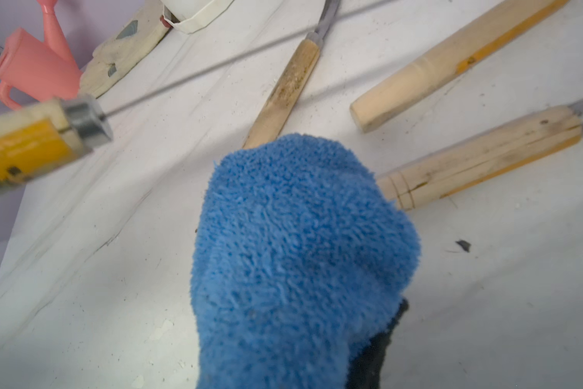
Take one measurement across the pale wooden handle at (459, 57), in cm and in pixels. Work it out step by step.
Real size ≈ 2.2 cm
Opposite edges: (447, 38), (467, 69)
Apparent size = √((467 - 447)² + (69 - 38)²) = 37 px
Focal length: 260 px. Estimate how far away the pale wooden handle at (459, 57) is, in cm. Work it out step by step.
Depth = focal length · real size / apparent size = 260 · 2.2 / 37 = 15.5 cm
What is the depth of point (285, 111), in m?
0.226
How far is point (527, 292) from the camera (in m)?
0.128
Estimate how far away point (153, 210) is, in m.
0.306
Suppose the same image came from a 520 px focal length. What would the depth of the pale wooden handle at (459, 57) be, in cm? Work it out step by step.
Depth = focal length · real size / apparent size = 520 · 2.2 / 37 = 30.9 cm
